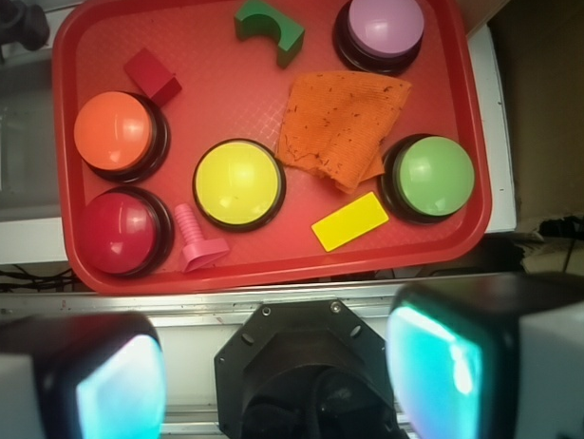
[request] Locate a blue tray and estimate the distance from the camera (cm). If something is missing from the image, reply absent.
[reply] absent
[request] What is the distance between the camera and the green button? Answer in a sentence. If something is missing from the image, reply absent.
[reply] The camera is 27.7 centimeters from the green button.
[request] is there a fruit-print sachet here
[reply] nope
